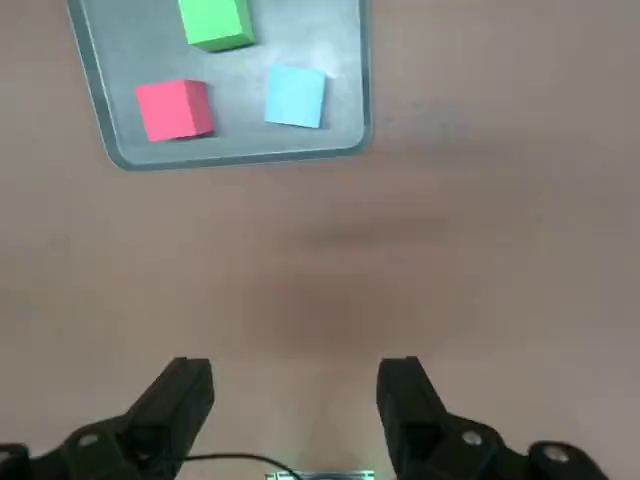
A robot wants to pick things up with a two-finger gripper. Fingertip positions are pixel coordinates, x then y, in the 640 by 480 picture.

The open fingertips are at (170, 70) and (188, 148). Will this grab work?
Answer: Yes

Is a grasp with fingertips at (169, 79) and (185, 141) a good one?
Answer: Yes

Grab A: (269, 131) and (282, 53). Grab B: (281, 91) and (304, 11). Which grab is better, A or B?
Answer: A

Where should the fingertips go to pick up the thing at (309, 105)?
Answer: [[262, 93], [333, 101]]

